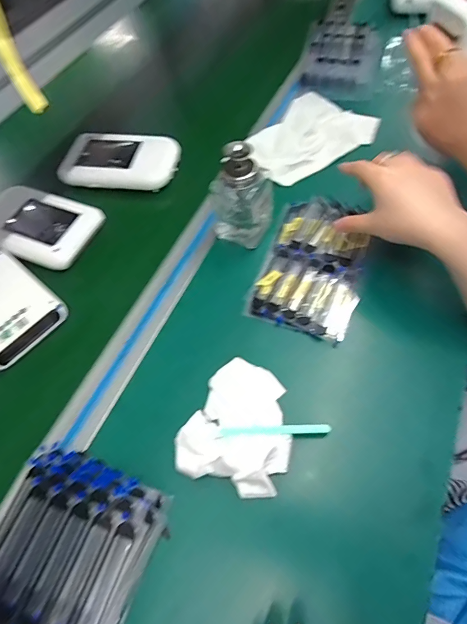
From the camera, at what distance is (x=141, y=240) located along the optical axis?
57.9 cm

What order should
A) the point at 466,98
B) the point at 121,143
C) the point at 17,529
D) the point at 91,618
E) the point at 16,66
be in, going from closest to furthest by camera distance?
the point at 16,66 < the point at 91,618 < the point at 17,529 < the point at 466,98 < the point at 121,143

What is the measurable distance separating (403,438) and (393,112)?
1.639 feet

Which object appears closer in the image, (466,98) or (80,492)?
(80,492)

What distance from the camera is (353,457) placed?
1.796 ft

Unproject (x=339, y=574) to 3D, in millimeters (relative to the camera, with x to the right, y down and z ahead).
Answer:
(140, 346, 509)

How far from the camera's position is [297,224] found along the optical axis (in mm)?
458

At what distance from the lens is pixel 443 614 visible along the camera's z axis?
321 millimetres

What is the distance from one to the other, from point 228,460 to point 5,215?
41.4 centimetres

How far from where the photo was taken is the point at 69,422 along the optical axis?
1.208 feet

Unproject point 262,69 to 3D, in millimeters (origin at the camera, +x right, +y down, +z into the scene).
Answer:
(50, -415, 661)

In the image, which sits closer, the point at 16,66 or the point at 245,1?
the point at 16,66

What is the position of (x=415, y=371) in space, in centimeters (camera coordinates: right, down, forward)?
(22.8, 7.4, 48.3)

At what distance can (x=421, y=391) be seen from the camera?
1.595 feet

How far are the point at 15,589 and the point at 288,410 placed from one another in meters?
0.392

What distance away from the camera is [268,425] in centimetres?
34.7

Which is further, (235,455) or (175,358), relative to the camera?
(175,358)

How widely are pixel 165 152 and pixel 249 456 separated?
403 millimetres

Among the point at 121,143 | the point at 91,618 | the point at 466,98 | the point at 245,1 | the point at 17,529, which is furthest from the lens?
the point at 245,1

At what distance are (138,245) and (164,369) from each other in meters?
0.231

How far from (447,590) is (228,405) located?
0.252 m

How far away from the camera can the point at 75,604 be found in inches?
10.10

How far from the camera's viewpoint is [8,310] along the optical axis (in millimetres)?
411
